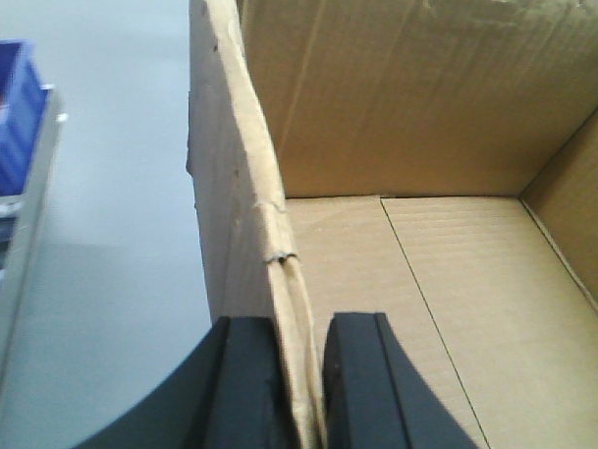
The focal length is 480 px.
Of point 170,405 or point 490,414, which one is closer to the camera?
point 170,405

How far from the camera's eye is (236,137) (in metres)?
0.125

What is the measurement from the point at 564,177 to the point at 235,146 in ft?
1.205

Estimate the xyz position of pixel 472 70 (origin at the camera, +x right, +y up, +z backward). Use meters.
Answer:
(0.110, 0.098, -0.307)

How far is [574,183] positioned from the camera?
0.400 meters

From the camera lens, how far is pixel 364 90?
0.988 feet

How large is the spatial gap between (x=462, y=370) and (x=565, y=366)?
0.270 ft

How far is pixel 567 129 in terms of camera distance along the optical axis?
381mm

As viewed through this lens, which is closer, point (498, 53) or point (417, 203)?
point (498, 53)

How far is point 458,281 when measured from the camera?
362mm

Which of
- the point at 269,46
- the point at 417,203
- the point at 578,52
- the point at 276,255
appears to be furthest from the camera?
the point at 417,203

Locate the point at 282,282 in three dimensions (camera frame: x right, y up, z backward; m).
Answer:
(-0.003, -0.012, -0.101)

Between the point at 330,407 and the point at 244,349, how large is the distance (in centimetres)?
1.9

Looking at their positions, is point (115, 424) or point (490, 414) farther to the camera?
point (490, 414)

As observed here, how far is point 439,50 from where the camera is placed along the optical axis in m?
0.289

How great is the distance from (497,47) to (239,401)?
0.290m

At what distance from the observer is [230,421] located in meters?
0.075

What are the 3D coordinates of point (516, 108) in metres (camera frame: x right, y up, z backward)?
(0.154, 0.082, -0.345)

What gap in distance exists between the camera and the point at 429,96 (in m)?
0.318

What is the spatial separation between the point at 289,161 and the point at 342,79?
79mm

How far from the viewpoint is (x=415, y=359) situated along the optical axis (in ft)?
1.080

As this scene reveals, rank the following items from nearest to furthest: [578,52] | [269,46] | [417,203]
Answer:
[269,46], [578,52], [417,203]

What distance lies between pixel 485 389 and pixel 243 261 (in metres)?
0.256
